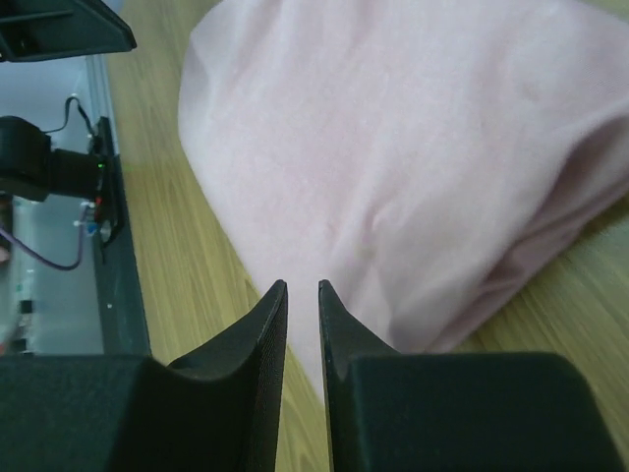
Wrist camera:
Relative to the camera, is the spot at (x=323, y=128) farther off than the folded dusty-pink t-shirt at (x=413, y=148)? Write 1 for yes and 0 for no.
1
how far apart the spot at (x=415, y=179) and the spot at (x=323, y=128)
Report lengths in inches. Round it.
Approx. 3 in.
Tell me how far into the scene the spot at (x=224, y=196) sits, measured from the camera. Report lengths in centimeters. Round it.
Approx. 26 cm.
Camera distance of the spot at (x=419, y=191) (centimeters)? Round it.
Approx. 17 cm.
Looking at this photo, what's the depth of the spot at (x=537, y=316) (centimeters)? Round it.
Approx. 16 cm.
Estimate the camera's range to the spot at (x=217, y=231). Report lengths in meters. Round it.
Approx. 0.33 m.
